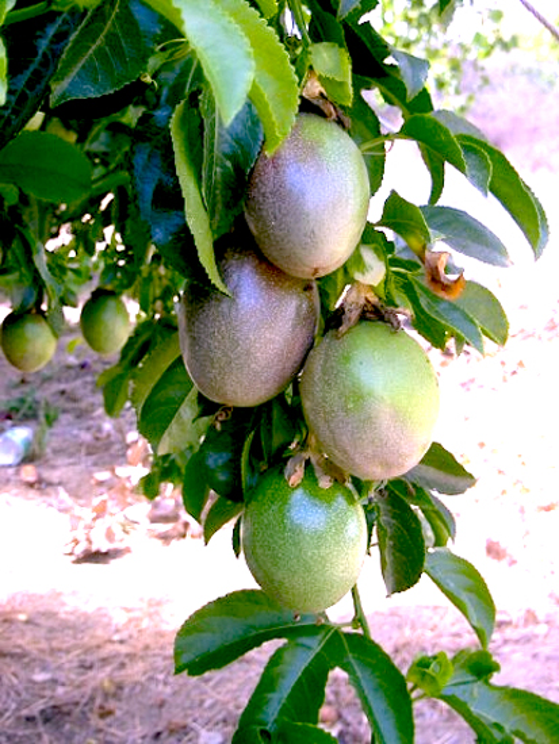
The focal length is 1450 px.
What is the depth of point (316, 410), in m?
0.583
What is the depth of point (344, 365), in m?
0.576
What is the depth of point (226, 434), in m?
0.674
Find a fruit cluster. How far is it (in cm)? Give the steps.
Pixel: (329, 369)
Endpoints: (301, 114), (325, 605)
Size in the image = sqrt((325 - 301)**2 + (605 - 114)**2) = 492 px
Actual size ~ 19.8 cm
Distance = focal length * actual size / size in the image = 1450 * 19.8 / 492 = 58.4 cm
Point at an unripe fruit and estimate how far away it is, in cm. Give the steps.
Pixel: (309, 199)
Endpoints: (297, 275), (322, 118)
Size in the image = sqrt((322 - 297)**2 + (275 - 118)**2) = 159 px
Actual size ~ 6.1 cm
Distance = focal length * actual size / size in the image = 1450 * 6.1 / 159 = 55.6 cm
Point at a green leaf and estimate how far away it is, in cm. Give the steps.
Pixel: (194, 190)
Endpoints: (177, 106), (219, 290)
Size in the image = sqrt((219 - 177)**2 + (290 - 106)**2) = 189 px
Actual size ~ 6.8 cm
Distance = focal length * actual size / size in the image = 1450 * 6.8 / 189 = 52.2 cm
